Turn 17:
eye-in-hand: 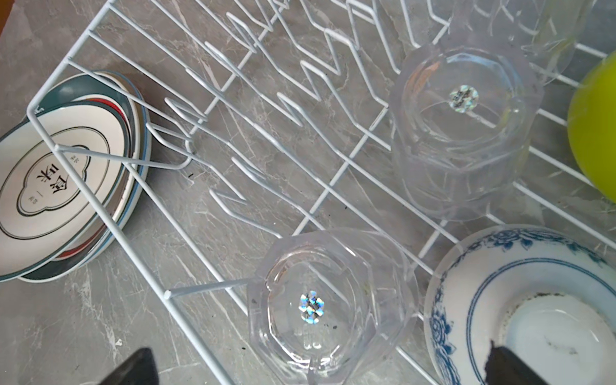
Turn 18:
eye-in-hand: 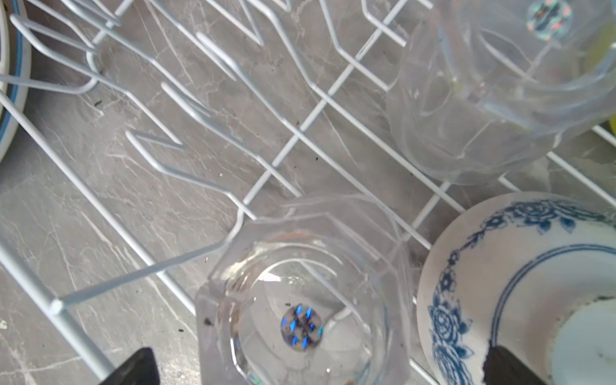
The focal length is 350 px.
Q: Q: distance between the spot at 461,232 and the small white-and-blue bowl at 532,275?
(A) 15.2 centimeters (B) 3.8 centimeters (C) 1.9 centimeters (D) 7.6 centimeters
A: (B)
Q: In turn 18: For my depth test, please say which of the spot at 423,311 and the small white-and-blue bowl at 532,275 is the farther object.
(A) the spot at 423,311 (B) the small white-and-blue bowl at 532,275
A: (A)
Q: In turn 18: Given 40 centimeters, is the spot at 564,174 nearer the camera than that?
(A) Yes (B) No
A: (A)
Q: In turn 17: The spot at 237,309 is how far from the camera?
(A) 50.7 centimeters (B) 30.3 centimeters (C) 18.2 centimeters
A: (B)
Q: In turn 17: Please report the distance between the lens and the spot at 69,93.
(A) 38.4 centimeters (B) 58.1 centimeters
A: (A)
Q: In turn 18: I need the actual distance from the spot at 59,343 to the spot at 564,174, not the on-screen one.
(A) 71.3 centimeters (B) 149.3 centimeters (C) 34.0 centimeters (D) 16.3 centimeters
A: (C)
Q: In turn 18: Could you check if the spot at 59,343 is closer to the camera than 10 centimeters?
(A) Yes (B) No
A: (B)
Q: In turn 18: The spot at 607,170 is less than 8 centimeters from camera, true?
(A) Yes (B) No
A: (B)
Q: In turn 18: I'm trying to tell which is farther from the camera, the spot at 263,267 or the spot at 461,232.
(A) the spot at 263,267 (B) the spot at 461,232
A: (B)
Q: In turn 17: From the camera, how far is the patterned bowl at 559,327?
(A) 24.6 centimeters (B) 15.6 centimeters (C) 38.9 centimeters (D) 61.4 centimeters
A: (B)
